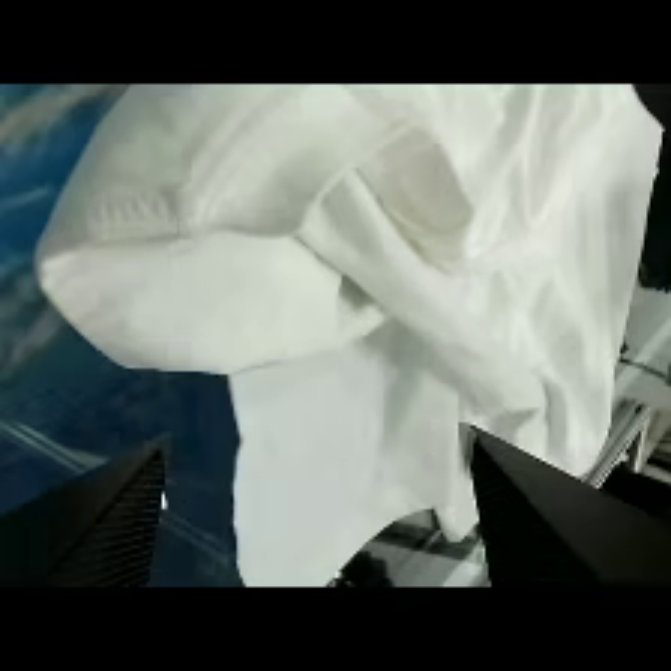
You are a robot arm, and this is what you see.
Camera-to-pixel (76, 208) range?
18.7 centimeters
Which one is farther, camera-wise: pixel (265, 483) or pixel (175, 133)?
Pixel (265, 483)
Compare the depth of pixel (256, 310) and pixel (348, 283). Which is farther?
Pixel (348, 283)
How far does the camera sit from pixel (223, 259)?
23.8 centimeters
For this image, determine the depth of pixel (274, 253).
25.7 centimeters
